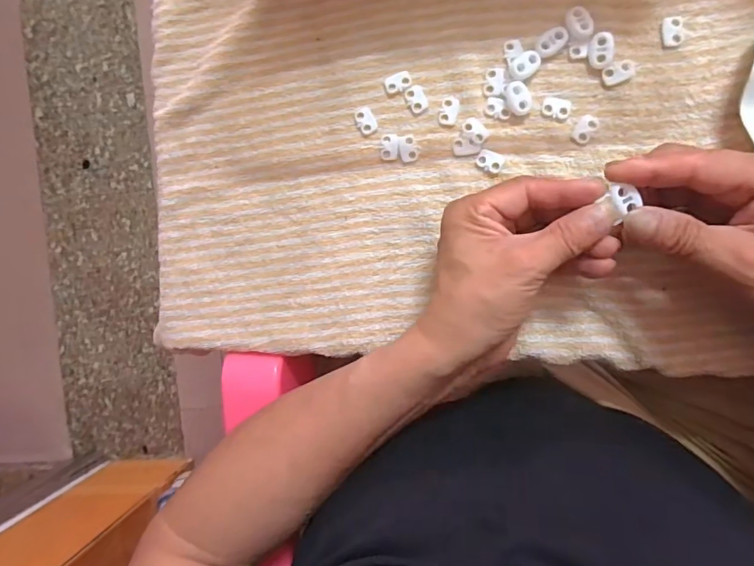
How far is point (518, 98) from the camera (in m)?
0.324
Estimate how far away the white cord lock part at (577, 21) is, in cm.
31.9
